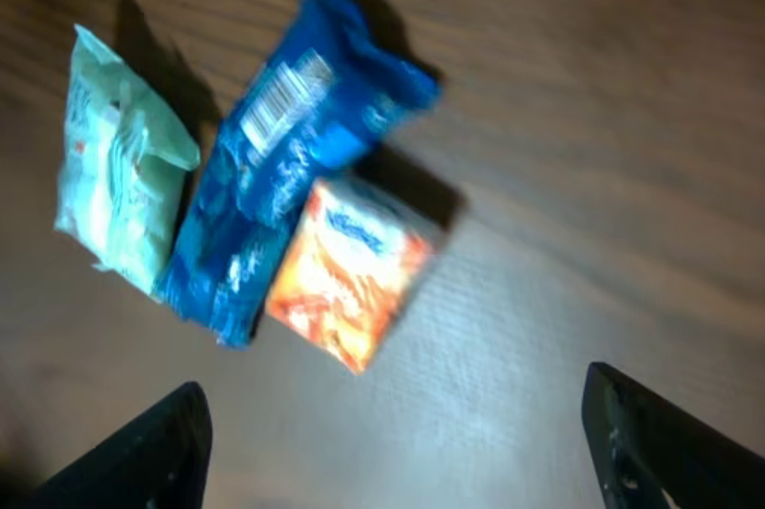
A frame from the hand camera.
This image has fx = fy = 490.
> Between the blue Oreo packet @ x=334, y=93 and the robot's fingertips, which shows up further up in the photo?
the blue Oreo packet @ x=334, y=93
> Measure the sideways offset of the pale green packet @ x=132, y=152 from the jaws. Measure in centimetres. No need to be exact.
11 centimeters left
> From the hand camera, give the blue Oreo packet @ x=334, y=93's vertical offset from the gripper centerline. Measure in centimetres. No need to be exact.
4 centimeters up
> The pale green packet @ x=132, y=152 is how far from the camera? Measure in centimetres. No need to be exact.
about 22 centimeters
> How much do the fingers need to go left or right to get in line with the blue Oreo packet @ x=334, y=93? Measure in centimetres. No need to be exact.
2 centimeters left
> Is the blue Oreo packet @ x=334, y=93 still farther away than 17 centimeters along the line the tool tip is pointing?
no
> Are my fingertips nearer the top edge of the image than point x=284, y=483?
yes
